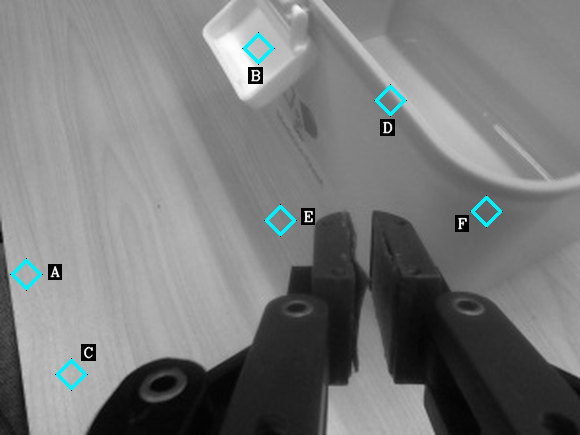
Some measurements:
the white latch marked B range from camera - 5.8 inches
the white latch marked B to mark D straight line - 2.8 inches
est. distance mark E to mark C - 5.0 inches
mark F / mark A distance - 9.1 inches
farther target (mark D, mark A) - Mark A
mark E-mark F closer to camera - Mark F
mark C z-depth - 7.7 inches
